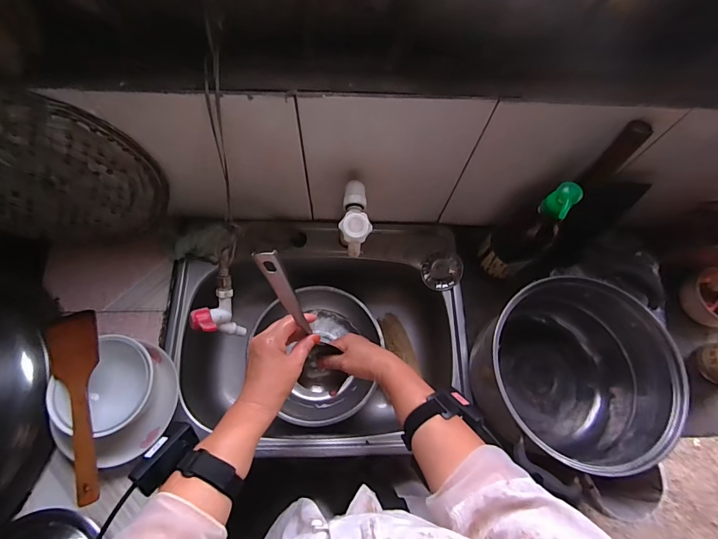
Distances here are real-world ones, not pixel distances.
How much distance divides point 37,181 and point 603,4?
0.785 metres

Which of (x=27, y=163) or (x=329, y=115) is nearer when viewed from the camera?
(x=27, y=163)

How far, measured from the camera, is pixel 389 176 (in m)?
0.884

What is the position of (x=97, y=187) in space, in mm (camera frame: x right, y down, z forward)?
(-410, -128, 596)

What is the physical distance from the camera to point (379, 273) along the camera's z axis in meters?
0.823

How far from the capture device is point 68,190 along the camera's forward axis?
589 mm

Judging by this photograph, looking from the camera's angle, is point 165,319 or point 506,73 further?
point 165,319

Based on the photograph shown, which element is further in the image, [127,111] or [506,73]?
[127,111]

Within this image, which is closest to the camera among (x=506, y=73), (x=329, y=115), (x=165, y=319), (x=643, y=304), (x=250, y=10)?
(x=250, y=10)

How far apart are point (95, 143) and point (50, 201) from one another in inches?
5.98

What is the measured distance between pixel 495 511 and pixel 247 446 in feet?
0.836

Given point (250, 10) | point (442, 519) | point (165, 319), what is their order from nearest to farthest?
1. point (442, 519)
2. point (250, 10)
3. point (165, 319)

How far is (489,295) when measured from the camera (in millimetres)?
734

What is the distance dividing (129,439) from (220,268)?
290mm

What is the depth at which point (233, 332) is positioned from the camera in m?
0.600

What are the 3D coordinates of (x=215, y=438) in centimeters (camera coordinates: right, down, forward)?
(-15.2, 17.8, 40.1)

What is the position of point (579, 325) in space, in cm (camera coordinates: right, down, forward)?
(40.0, 10.2, 68.9)

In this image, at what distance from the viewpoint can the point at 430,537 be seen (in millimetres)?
290

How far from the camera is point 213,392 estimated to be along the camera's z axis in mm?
742

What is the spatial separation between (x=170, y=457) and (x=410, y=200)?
2.299ft

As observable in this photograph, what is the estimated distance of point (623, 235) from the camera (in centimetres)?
73.1

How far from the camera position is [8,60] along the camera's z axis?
0.432 metres

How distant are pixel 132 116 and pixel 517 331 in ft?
2.992
